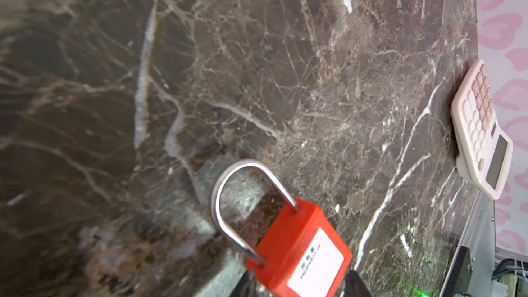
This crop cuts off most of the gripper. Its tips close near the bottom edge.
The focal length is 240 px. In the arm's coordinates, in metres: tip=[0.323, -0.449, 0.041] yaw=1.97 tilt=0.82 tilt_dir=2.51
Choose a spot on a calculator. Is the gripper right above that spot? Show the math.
Calculator: pixel (481, 132)
Where the gripper would land: (282, 276)
Offset right in the picture ≈ 0.326 m
Offset up in the picture ≈ 0.050 m
Picture right, in the arm's axes = (cos(yaw), sin(yaw)) = (cos(1.97), sin(1.97)) = (-0.389, 0.921)
Picture up, in the arm's axes = (-sin(yaw), cos(yaw)) = (-0.921, -0.389)
Move = offset right * picture right + offset up * picture up = 0.326 * (-0.389, 0.921) + 0.050 * (-0.921, -0.389) = (-0.173, 0.281) m
Goal = tip + move = (0.323, -0.449) + (-0.173, 0.281) = (0.150, -0.168) m
Distance to move = sqrt((-0.173)^2 + 0.281^2) = 0.330 m
Lined up (within 0.02 m)? 0.330 >= 0.02, so no
